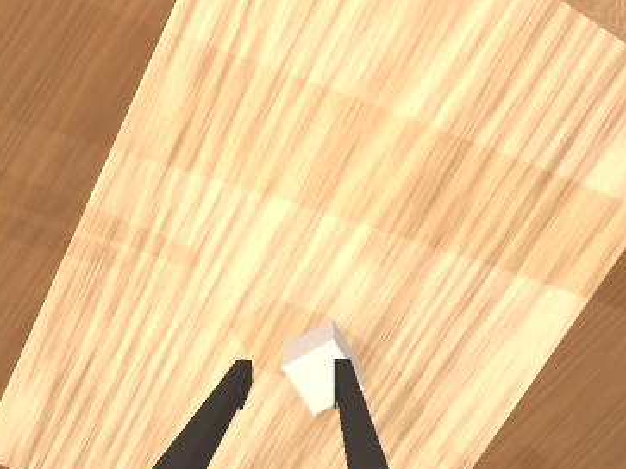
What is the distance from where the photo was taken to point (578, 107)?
20.1cm

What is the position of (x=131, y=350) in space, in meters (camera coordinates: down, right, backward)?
(0.065, -0.099, -0.232)

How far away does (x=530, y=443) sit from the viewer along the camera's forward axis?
0.236m

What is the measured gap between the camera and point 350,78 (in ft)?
0.666

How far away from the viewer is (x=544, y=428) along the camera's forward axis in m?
0.234

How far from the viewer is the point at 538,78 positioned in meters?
0.200

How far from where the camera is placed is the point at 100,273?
224mm

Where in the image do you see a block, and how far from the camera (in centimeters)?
(316, 364), 19.8 centimeters

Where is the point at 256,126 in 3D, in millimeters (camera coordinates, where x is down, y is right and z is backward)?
(-54, -28, -209)

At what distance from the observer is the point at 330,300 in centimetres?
22.3

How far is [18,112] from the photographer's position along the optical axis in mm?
211
